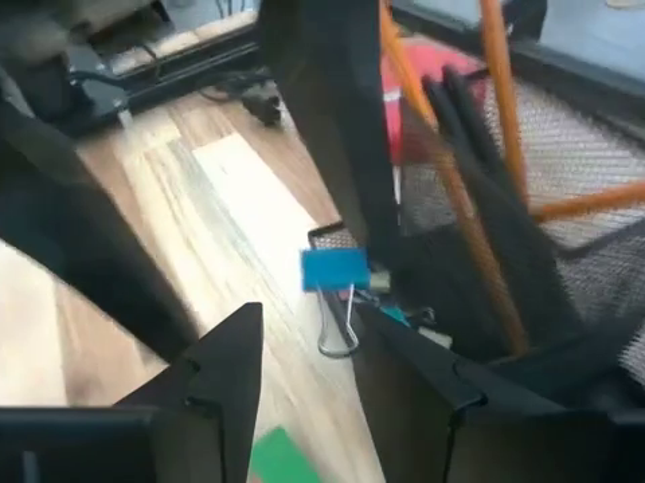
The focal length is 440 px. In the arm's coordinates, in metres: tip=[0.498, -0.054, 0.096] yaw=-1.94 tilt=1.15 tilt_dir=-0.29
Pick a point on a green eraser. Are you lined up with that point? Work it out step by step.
Green eraser: at (280, 463)
Where the gripper would land if lowered vertically: (307, 318)
Gap right in the picture: about -0.022 m
Gap up in the picture: about 0.001 m
Picture right, in the arm's axes = (cos(yaw), sin(yaw)) = (cos(-1.94), sin(-1.94)) = (-0.361, -0.933)
Picture up, in the arm's axes = (-sin(yaw), cos(yaw)) = (0.933, -0.361)
Move = gap right * picture right + gap up * picture up = -0.022 * (-0.361, -0.933) + 0.001 * (0.933, -0.361) = (0.009, 0.020) m
Goal = tip + move = (0.498, -0.054) + (0.009, 0.020) = (0.507, -0.034) m
Distance to move = sqrt(0.009^2 + 0.020^2) = 0.022 m
Lined up (within 0.02 m)? 0.022 >= 0.02, so no
